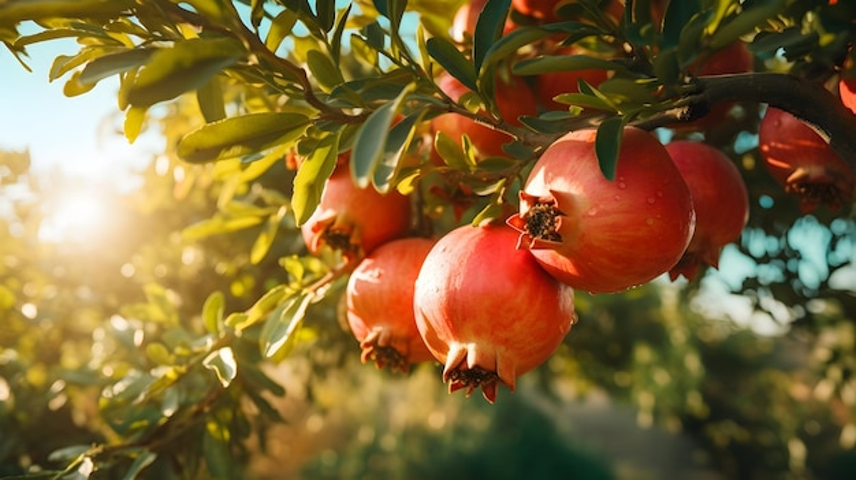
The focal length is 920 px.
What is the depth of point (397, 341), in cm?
54.2
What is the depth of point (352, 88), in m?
0.487
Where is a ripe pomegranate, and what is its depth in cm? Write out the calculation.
Position in the image: (605, 212)
Endpoints: (512, 216), (693, 214)
Apparent size = sqrt((693 - 512)**2 + (216 - 214)**2) = 181 px
Physical size ~ 8.9 cm
Distance = focal length * physical size / apparent size = 920 * 8.9 / 181 = 45.2 cm
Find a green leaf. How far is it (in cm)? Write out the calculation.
Position in the image: (241, 136)
Endpoints: (178, 149), (308, 121)
Apparent size = sqrt((308 - 178)**2 + (149 - 121)**2) = 133 px
Physical size ~ 7.0 cm
Distance = focal length * physical size / apparent size = 920 * 7.0 / 133 = 48.4 cm
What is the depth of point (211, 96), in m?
0.531
